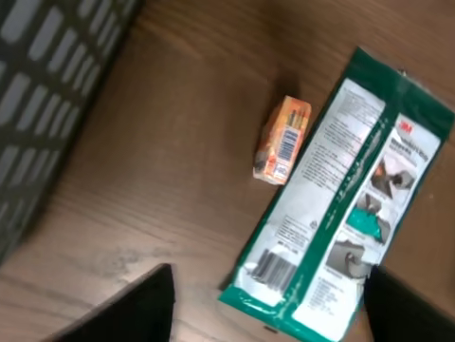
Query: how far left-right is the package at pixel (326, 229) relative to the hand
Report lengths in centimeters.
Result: It comes to 6.2 cm to the right.
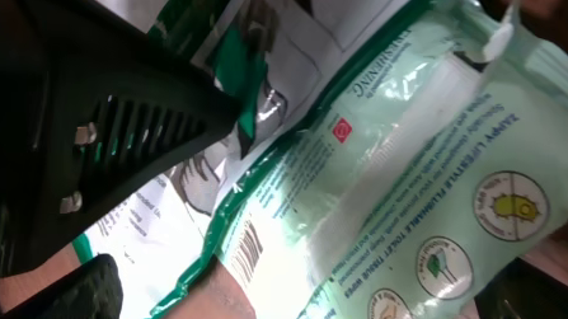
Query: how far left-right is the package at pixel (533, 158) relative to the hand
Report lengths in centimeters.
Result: It comes to 4.8 cm to the right.
